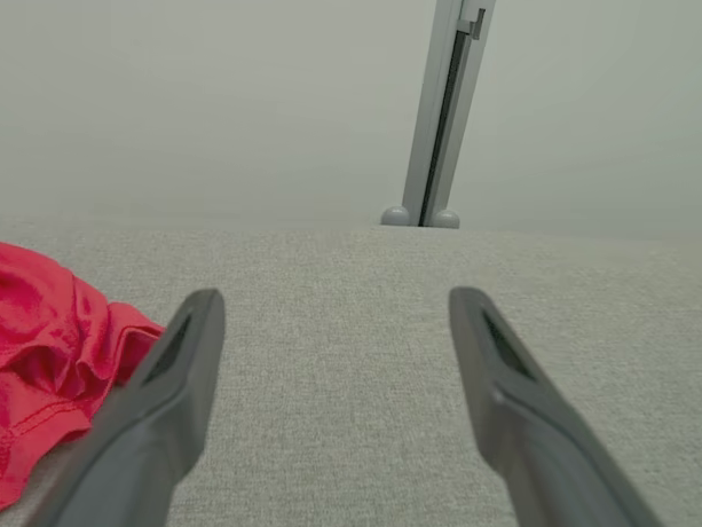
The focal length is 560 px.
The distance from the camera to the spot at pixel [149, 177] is 28 inches.
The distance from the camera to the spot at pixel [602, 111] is 29 inches.
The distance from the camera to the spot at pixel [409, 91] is 27 inches.
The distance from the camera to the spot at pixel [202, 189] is 29 inches.
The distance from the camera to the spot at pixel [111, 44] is 25 inches.
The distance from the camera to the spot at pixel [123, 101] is 26 inches.
